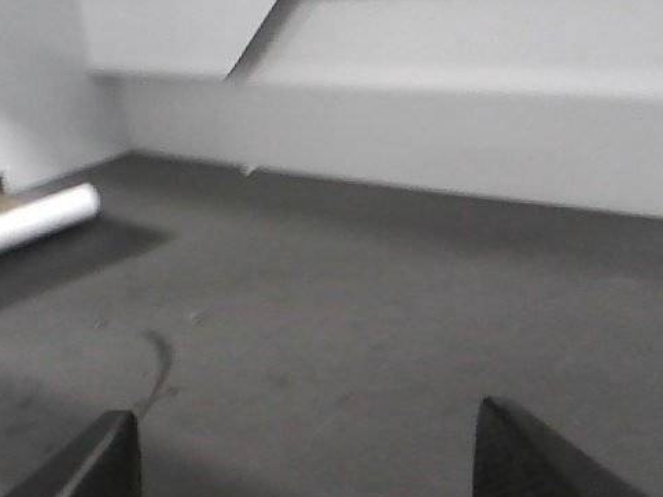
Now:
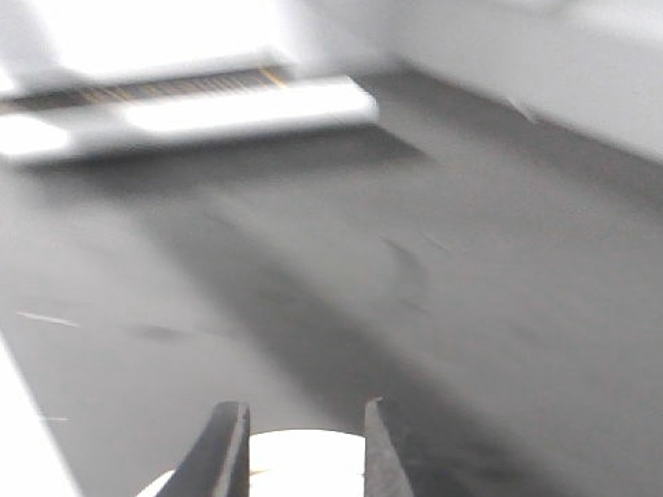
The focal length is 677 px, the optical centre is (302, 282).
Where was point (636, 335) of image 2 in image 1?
[374, 349]
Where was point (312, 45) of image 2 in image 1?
[32, 152]
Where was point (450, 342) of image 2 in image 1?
[208, 414]
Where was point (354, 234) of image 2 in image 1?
[99, 333]
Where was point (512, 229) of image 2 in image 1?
[254, 283]
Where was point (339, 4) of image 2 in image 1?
[45, 110]
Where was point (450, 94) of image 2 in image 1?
[181, 168]
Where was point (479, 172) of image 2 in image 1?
[217, 236]
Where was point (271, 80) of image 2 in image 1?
out of view
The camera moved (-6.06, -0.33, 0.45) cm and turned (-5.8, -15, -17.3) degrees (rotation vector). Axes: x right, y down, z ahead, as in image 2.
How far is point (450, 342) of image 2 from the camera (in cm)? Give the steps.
Match in image 1: (208, 414)
Lens distortion: small
Corrected for the turn = (208, 414) rotated by (5.8, 15, 17.3) degrees = (360, 337)
Parallax in x = 360 - 450 = -90 px
Pixels from centre = 360 - 302 = 58 px
Depth = (focal length * move right - pixels from centre * move ahead) / parallax = (677 * (-6.06) - 58 * 0.45) / (-90) = (-4102.62 - 26.1) / (-90) = -4128.72 / (-90) = 45.9 cm
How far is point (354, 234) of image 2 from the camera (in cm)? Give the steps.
Match in image 1: (99, 333)
Lens distortion: small
Corrected for the turn = (99, 333) rotated by (5.8, 15, 17.3) degrees = (284, 230)
Parallax in x = 284 - 354 = -70 px
Pixels from centre = 284 - 302 = -18 px
Depth = (focal length * move right - pixels from centre * move ahead) / parallax = (677 * (-6.06) - (-18) * 0.45) / (-70) = (-4102.62 - (-8.1)) / (-70) = -4094.52 / (-70) = 58.5 cm
